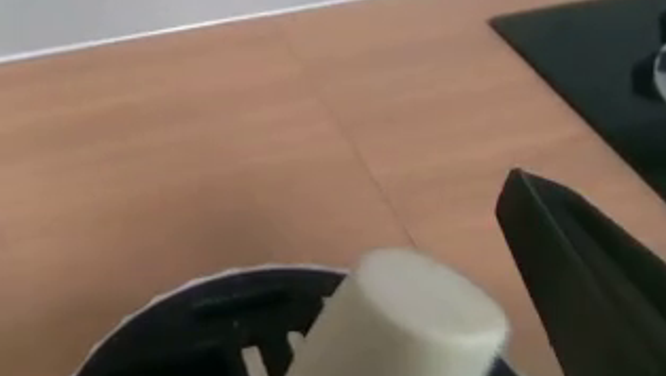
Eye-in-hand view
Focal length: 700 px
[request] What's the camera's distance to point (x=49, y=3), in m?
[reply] Maybe 0.610 m.
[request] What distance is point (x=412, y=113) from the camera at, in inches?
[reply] Depth: 24.7 in.
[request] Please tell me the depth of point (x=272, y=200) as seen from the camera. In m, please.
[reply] Point (x=272, y=200) sits about 0.526 m away.
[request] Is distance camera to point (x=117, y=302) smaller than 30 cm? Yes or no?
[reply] No
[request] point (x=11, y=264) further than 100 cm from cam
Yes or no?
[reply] No
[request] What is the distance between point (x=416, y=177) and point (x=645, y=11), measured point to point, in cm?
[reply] Somewhere around 33.7 cm.
